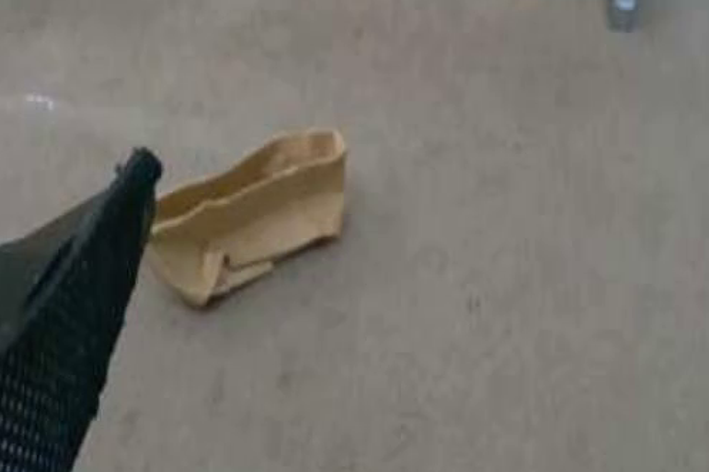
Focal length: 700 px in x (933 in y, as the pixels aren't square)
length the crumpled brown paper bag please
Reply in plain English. Maybe 18.5 cm.
